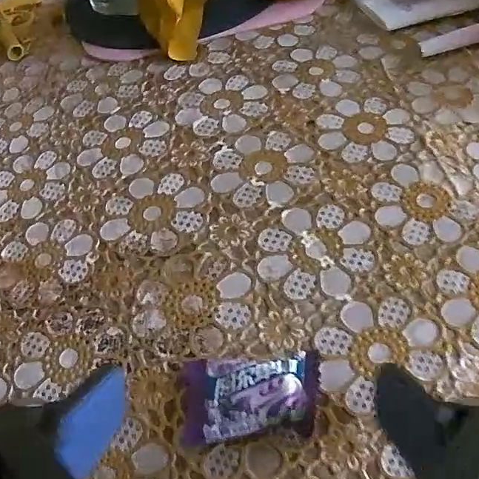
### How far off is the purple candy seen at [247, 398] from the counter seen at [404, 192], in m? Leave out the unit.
0.102

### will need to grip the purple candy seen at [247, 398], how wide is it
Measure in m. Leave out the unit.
0.023

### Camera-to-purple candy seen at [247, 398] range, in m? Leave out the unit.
0.160

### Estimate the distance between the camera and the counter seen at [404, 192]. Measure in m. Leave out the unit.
0.210

